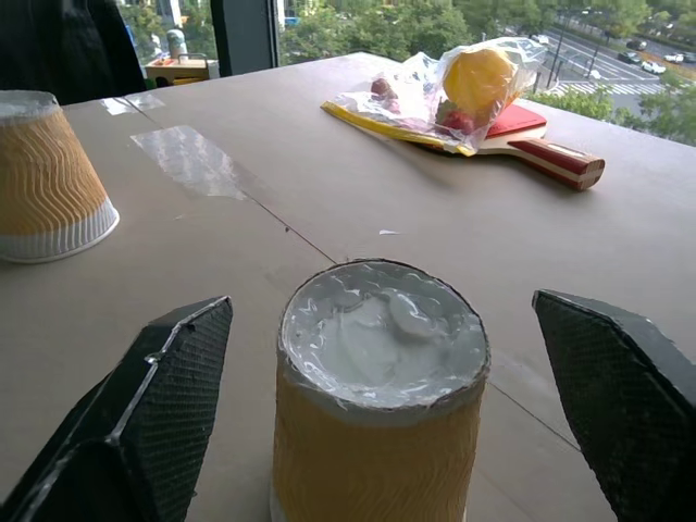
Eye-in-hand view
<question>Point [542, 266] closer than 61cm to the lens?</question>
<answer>yes</answer>
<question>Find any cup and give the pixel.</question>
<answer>[375, 404]</answer>
